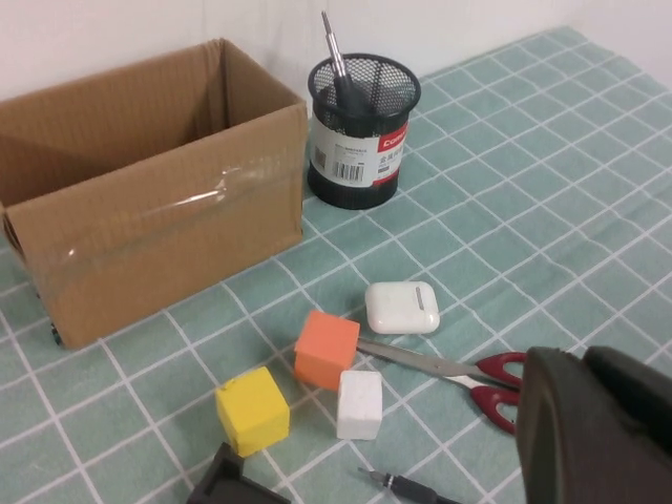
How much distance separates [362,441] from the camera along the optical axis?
0.42m

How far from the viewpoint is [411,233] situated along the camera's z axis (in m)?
0.55

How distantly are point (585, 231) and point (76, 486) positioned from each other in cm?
44.3

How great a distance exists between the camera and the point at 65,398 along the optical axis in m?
0.43

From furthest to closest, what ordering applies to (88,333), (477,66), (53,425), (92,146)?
(477,66) > (92,146) > (88,333) > (53,425)

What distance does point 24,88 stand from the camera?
1.556 feet

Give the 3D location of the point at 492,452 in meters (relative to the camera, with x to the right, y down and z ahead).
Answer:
(0.105, 0.122, 0.419)

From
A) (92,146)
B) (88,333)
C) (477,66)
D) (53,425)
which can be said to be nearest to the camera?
(53,425)

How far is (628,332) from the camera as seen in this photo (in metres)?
0.49

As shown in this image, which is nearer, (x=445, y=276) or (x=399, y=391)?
(x=399, y=391)

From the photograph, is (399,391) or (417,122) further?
(417,122)

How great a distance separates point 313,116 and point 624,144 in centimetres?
33.0

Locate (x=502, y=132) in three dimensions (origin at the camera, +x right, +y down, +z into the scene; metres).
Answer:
(0.171, -0.134, 0.644)

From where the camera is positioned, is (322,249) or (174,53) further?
(322,249)

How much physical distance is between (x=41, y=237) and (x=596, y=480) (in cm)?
36.9

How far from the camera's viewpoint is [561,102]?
685 millimetres

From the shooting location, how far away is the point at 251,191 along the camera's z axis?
0.46 m

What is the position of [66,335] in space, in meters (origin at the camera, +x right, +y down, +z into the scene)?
(-0.182, 0.047, 0.439)

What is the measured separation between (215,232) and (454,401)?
20.9cm

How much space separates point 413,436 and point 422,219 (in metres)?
0.20

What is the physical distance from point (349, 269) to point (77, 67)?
25.8 centimetres

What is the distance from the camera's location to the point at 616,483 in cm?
6.8

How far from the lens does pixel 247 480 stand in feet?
1.27
